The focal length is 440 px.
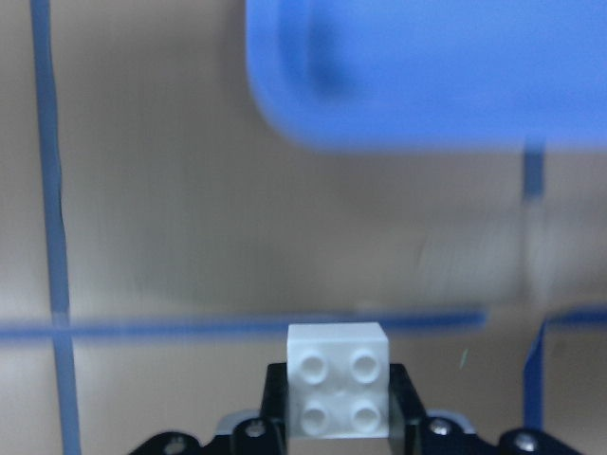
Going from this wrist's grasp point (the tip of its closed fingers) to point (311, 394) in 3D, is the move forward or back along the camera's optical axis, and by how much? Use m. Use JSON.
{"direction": "back", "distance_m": 0.018}

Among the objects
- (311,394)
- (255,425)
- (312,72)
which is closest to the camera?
(255,425)

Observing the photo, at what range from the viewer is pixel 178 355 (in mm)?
226

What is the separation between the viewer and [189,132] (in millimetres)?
218

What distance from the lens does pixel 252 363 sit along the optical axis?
8.88 inches

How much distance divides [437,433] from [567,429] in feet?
0.527

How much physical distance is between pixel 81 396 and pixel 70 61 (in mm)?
172

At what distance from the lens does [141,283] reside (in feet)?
0.733

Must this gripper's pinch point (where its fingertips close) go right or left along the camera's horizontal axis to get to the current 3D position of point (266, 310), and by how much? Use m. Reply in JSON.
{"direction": "left", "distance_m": 0.033}

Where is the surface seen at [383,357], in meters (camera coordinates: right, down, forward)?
(0.025, 0.043, 0.143)

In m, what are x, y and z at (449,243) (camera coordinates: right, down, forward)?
(0.070, 0.008, 0.218)

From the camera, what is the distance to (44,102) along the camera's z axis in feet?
0.720

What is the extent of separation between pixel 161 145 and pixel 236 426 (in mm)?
150

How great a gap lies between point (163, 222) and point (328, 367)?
121mm

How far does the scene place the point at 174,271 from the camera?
0.223 metres

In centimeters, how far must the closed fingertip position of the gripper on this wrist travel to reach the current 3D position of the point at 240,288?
8.1

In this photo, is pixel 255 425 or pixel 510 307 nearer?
pixel 255 425

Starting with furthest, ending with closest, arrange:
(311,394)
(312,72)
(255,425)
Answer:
(312,72)
(311,394)
(255,425)

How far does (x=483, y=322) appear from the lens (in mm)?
220

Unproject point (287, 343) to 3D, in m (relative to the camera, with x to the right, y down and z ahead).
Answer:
(-0.007, 0.039, 0.145)

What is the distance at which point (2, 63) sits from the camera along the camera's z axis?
0.219 metres

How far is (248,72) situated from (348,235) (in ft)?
0.310

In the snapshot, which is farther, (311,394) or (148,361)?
(148,361)

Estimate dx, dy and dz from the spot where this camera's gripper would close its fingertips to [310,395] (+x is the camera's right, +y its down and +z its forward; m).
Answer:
(-0.011, -0.004, -0.018)

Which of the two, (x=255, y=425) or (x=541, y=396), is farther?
(x=541, y=396)

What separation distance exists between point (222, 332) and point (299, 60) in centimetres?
14.1

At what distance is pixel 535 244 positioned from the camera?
8.56 inches
